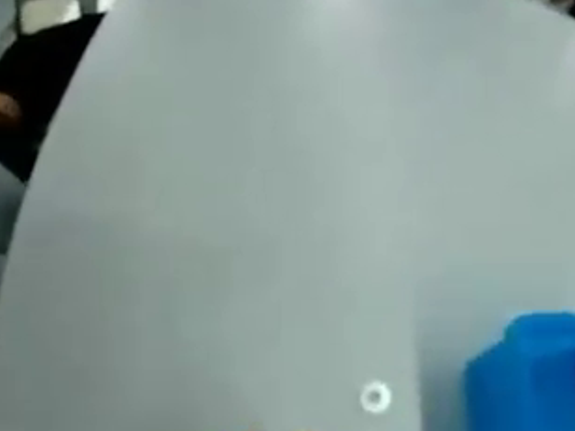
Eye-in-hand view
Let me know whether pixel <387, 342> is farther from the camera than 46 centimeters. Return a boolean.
False
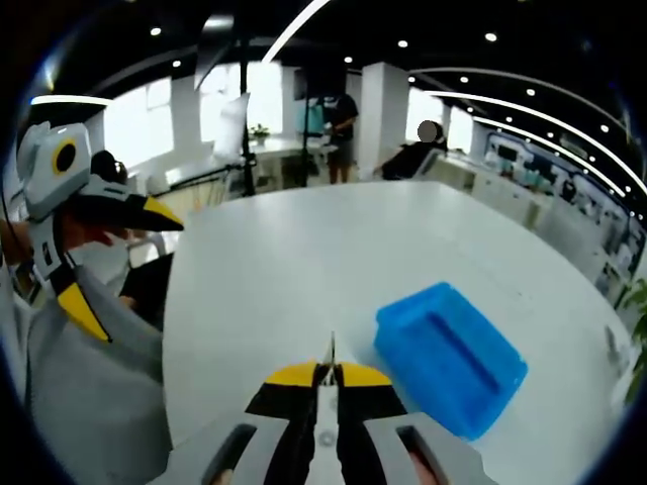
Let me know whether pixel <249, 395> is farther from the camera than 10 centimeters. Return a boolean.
True
